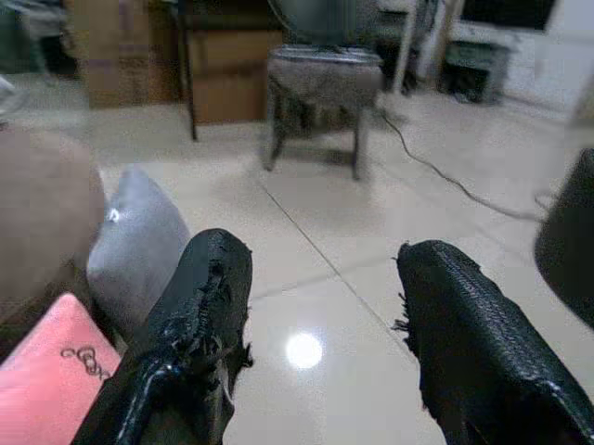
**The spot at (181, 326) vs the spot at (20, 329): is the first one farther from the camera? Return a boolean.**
false

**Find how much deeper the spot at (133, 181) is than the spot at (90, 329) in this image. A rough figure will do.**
The spot at (133, 181) is 14 centimetres farther back.

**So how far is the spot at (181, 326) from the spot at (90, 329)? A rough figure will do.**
It comes to 45 centimetres.

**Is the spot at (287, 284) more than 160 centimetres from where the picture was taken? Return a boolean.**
false

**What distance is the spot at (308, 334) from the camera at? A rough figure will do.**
83 centimetres from the camera.

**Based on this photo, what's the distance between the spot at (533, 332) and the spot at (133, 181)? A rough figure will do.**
It comes to 60 centimetres.

